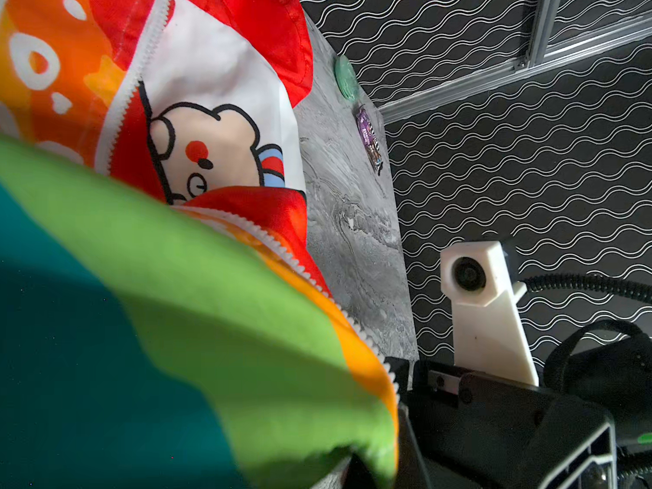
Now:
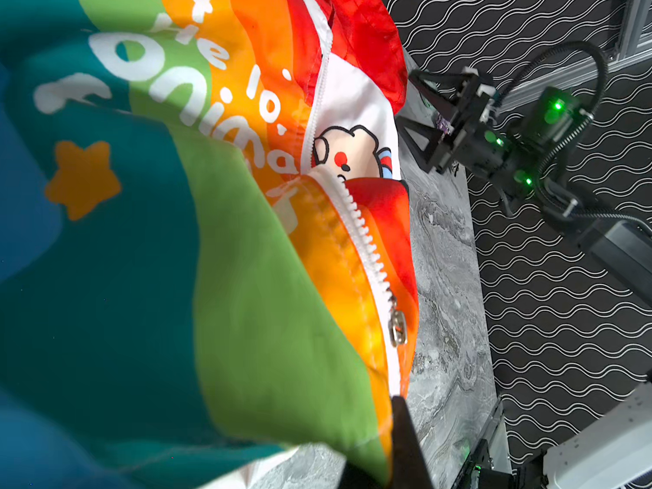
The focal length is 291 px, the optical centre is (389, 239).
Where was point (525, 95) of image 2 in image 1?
[446, 94]
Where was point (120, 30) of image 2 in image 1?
out of view
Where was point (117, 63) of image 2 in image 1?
out of view
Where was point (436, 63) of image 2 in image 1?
[355, 49]
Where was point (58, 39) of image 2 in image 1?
out of view
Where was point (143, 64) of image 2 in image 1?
out of view
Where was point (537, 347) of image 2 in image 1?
hidden
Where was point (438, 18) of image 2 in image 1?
out of view
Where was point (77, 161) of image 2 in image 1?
out of view
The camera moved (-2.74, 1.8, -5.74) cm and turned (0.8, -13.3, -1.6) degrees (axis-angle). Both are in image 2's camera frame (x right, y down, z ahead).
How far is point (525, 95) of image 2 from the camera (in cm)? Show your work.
Same point in image 1: (446, 94)
Lens distortion: small, but non-square pixels can throw off triangulation
Depth ~ 78.2 cm
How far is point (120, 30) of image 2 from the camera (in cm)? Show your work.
Same point in image 1: out of view, so can't triangulate
Depth ~ 13.8 cm
